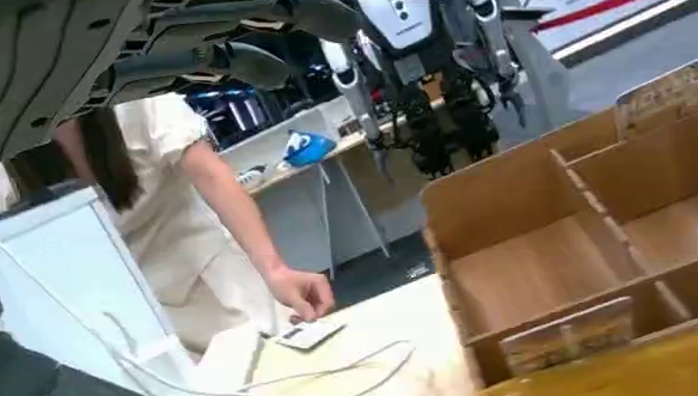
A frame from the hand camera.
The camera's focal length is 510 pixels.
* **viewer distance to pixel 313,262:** 2.82 m.
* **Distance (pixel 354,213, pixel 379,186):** 0.20 m.
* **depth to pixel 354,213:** 2.74 m.
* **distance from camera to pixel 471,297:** 0.34 m.
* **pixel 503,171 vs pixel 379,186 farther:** Pixel 379,186.
